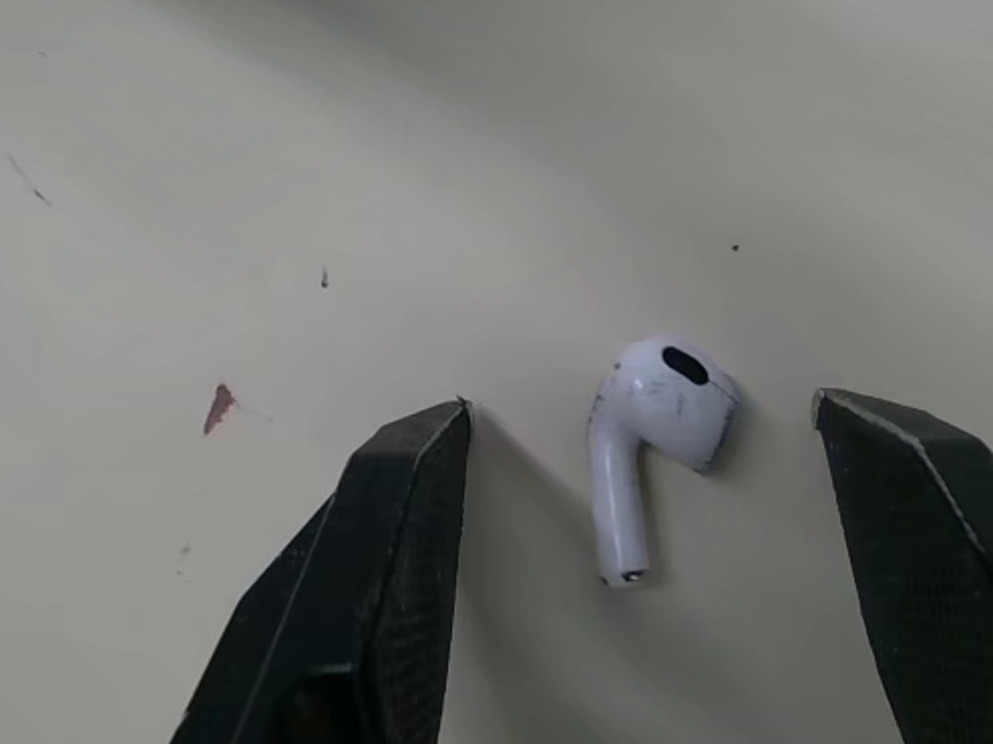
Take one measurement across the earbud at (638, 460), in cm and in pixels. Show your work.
Real size ≈ 2.7 cm
Opposite edges: (597, 544), (692, 353)
Size in pixels = √((692 - 597)² + (544 - 353)²) = 213 px
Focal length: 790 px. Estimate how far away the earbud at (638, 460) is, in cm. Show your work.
Distance = focal length · real size / size in pixels = 790 · 2.7 / 213 = 10.0 cm
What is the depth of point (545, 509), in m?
0.101
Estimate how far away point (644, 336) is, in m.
0.105
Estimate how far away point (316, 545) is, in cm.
6.8
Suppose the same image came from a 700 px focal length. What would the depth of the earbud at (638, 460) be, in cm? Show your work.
Distance = focal length · real size / size in pixels = 700 · 2.7 / 213 = 8.9 cm
